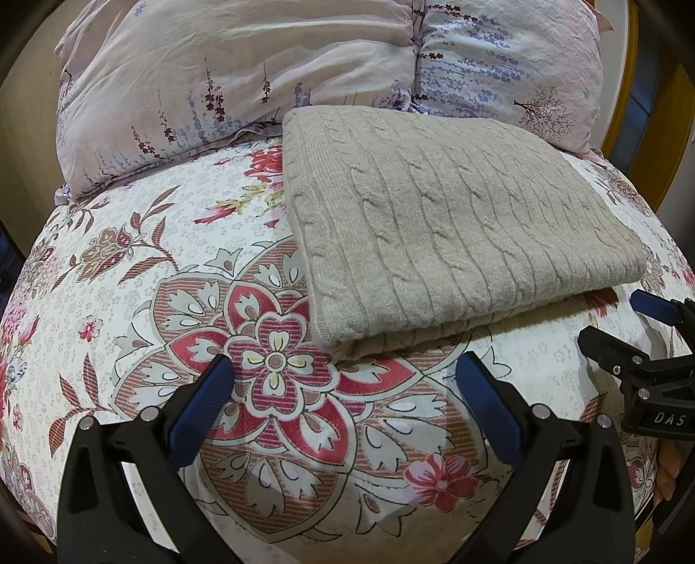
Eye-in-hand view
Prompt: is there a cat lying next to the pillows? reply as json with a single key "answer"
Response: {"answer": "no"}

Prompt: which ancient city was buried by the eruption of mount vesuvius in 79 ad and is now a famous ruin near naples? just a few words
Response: pompeii, in italy

Prompt: Of the floral bedsheet at [143, 278] and point [529, 361], which sits deeper in the scene?
Response: The floral bedsheet at [143, 278].

Prompt: How far into the scene is point [293, 414], counting from the camera?
Response: 3.8 in.

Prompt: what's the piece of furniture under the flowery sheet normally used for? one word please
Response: sleeping

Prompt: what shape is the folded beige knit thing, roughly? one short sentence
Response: it's roughly a rectangle with rounded corners.

